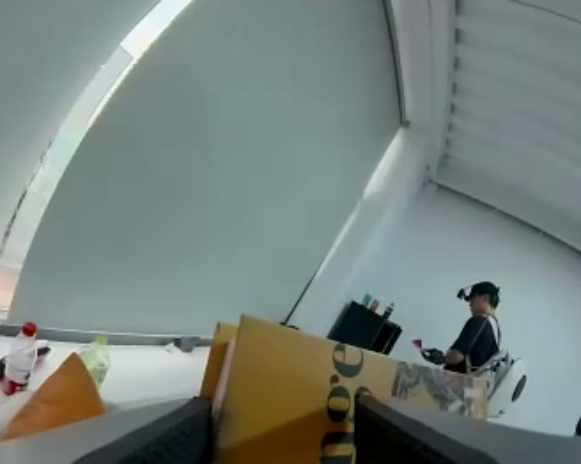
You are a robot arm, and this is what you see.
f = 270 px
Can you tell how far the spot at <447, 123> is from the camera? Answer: 88 in
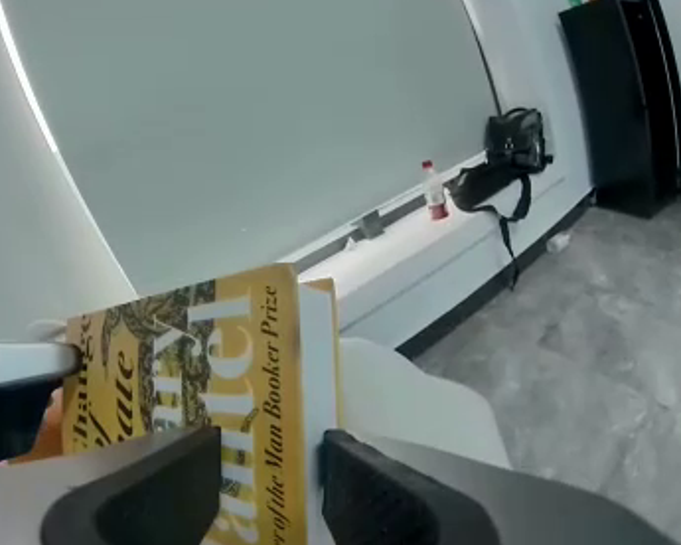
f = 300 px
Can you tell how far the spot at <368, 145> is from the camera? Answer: 41 in
